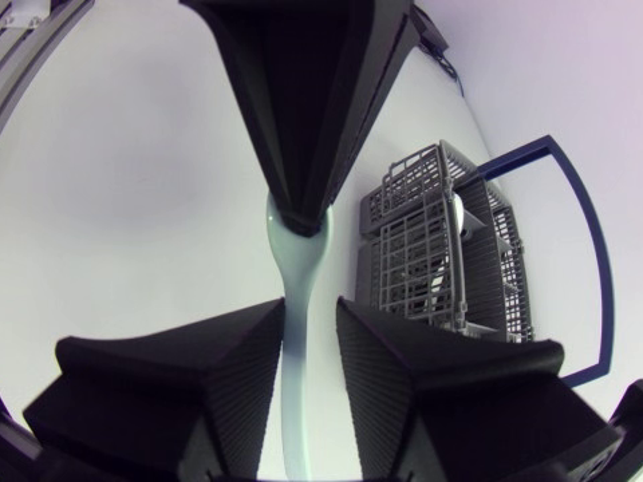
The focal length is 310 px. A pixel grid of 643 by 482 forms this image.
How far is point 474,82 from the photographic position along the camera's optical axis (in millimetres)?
749

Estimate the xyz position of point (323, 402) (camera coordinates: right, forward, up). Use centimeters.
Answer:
(0.2, 23.1, -13.6)

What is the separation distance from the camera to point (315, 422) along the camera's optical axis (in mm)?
220

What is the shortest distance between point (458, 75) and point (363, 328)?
39.66 inches

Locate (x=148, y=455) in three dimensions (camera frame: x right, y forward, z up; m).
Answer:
(-0.022, 0.027, -0.028)

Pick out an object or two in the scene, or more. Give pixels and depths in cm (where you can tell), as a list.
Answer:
- grey wire cutlery basket (448,255)
- pale utensil (302,273): 10.3 cm

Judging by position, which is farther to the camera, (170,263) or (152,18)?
(152,18)

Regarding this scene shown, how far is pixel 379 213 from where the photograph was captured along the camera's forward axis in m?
0.299

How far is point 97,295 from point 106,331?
0.083ft

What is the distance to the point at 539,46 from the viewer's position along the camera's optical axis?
1.783ft

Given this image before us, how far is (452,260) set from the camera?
19.6 centimetres

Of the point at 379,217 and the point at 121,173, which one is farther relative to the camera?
the point at 379,217

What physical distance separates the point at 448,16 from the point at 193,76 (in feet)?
3.453

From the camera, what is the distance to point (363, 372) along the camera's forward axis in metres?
0.073

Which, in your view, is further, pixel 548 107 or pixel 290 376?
pixel 548 107

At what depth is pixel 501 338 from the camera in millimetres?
210

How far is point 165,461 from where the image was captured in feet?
0.090

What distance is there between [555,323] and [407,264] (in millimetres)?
558
